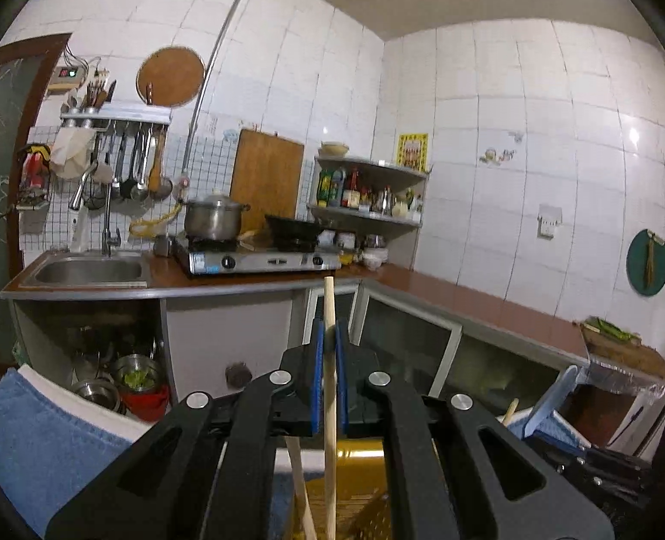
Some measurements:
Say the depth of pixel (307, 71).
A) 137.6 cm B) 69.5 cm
A
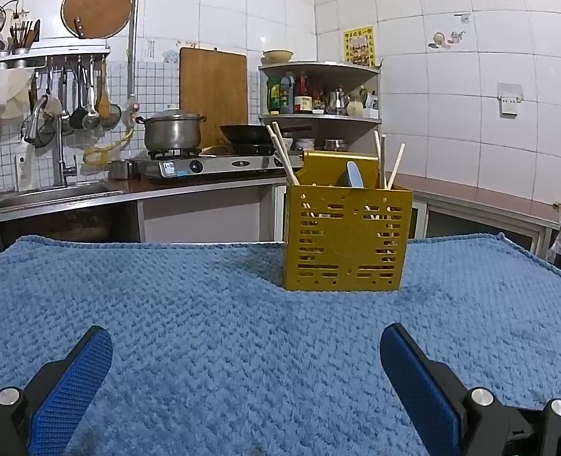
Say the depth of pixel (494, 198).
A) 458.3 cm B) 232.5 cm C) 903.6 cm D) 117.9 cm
D
